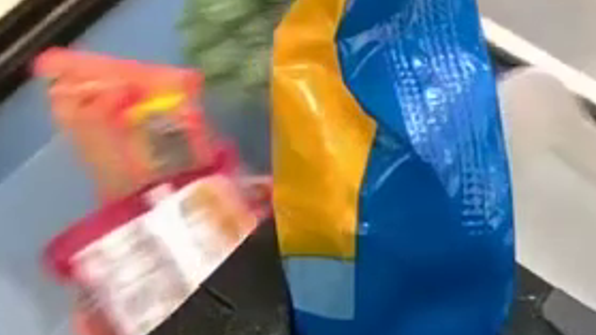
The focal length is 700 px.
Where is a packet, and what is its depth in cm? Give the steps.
Location: (389, 197)
Edge pixels: (275, 209), (509, 195)
Size in pixels = sqrt((509 - 275)^2 + (209 - 195)^2) = 234 px
Physical size: about 2.4 cm
Depth = focal length * physical size / size in pixels = 700 * 2.4 / 234 = 7.2 cm
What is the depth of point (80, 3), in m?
0.635
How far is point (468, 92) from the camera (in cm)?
7.1
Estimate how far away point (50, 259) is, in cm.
36.5
